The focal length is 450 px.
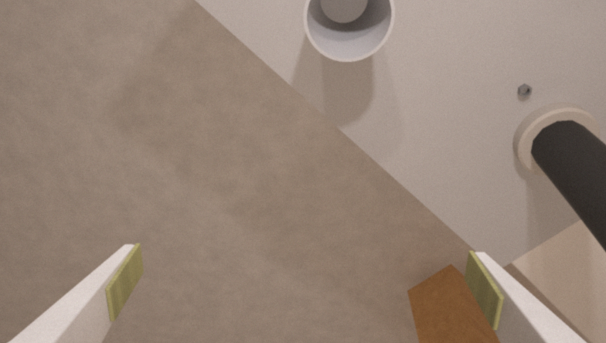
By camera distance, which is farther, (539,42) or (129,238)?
(129,238)

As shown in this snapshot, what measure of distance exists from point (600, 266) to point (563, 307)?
8.8 centimetres

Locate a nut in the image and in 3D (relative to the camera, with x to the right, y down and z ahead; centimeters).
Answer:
(526, 93), at (25.2, -8.8, 51.1)

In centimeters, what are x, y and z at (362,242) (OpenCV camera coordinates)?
(21.2, 25.6, 162.5)

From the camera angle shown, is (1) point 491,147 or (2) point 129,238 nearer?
(1) point 491,147

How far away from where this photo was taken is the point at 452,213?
60.3cm

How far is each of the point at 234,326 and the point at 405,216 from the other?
0.858 m

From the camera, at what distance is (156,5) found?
122.0 centimetres

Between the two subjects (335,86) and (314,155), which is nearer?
(335,86)

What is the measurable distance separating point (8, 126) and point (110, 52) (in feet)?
1.463

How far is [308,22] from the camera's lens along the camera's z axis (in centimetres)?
39.9

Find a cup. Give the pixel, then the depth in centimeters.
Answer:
(348, 18), 47.3 centimeters

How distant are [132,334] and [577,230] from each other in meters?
1.811

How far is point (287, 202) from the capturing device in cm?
154.2

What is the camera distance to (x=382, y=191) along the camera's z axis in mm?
1510

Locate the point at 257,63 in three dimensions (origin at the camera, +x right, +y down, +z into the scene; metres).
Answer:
(-0.130, -0.310, 1.296)

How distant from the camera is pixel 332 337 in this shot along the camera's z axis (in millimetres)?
1889

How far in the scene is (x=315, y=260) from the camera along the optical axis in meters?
1.675

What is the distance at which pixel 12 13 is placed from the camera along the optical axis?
124.2 centimetres
